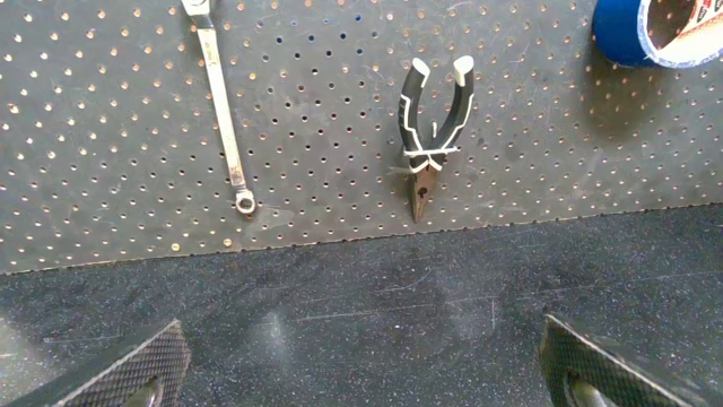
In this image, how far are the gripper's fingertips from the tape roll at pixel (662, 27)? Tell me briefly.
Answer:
approx 15.2 inches
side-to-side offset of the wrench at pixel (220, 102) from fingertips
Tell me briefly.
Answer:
For the wrench at pixel (220, 102): 5.0 inches to the left.
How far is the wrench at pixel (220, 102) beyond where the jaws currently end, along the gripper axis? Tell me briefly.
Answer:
9.2 inches from the fingertips.
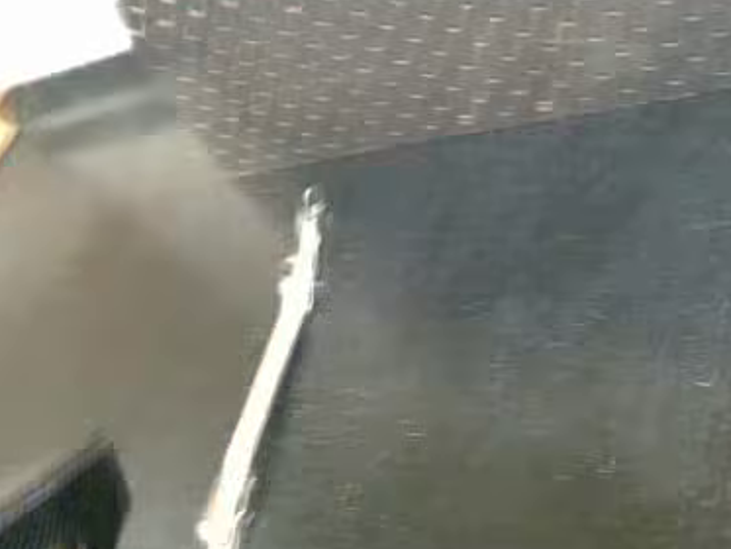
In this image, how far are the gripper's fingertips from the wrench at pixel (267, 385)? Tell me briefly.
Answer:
approx 10.6 inches
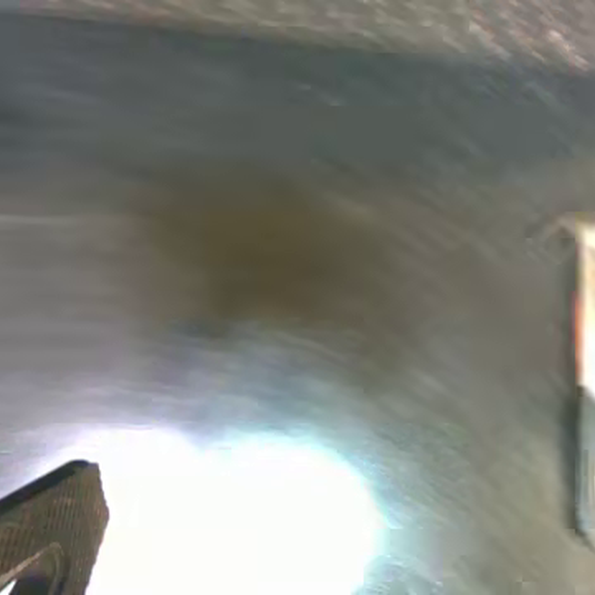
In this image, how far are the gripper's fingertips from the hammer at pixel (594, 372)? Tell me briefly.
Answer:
approx 10.2 inches
